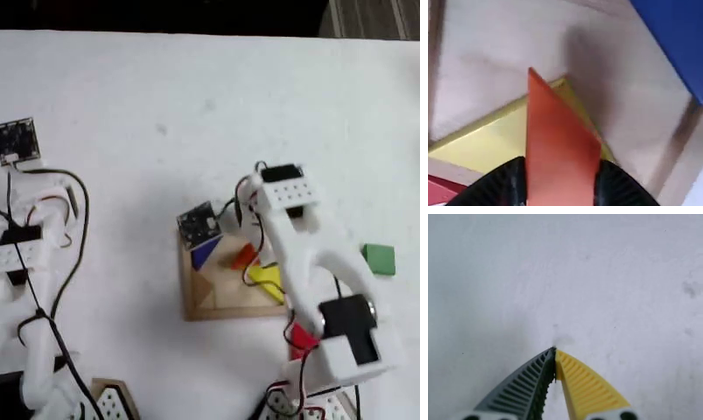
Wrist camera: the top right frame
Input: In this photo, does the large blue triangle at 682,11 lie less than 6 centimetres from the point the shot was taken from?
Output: No
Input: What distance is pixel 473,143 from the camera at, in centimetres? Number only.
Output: 13.5
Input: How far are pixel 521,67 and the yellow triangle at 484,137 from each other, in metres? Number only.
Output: 0.033
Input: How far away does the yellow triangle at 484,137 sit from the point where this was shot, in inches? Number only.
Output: 5.3
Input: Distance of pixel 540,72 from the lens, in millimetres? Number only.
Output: 126
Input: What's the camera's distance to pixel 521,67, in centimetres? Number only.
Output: 12.5
